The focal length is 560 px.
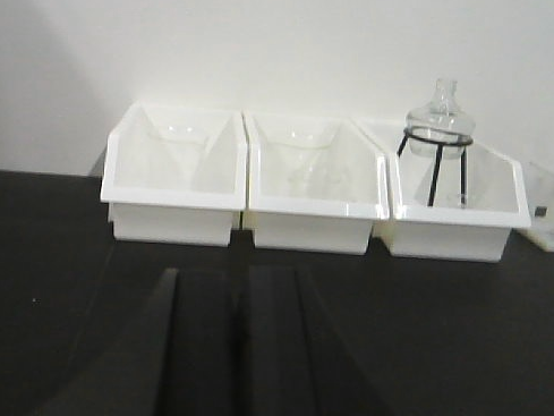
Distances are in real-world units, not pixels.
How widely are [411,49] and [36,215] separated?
1.744ft

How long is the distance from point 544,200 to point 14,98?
71.8cm

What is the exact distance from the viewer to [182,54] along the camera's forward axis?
734 mm

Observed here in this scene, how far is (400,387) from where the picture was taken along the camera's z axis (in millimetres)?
434

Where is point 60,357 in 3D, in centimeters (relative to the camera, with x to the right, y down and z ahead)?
(-16.0, 11.0, 41.4)

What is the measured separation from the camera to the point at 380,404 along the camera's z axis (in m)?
0.078

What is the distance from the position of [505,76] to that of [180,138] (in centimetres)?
46.2

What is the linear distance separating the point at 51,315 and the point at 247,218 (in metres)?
0.246

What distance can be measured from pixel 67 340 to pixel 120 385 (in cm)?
39.1

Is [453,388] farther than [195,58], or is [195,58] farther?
[195,58]

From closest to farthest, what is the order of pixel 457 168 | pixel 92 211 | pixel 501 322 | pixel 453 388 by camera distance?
pixel 453 388 → pixel 501 322 → pixel 92 211 → pixel 457 168

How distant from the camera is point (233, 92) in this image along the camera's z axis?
30.07 inches

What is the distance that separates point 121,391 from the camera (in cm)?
7.4

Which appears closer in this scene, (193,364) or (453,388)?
(193,364)

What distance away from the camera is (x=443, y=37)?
0.768 meters

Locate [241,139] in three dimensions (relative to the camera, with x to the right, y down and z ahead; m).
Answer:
(-0.040, -0.076, 0.628)

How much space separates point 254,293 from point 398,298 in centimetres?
48.2

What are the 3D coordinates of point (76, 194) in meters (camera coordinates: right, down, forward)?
(-0.261, -0.017, 0.714)

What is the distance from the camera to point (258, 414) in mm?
76

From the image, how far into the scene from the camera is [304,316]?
96mm

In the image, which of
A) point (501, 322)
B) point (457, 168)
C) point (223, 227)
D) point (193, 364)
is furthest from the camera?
point (457, 168)

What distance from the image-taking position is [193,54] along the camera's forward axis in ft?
2.413
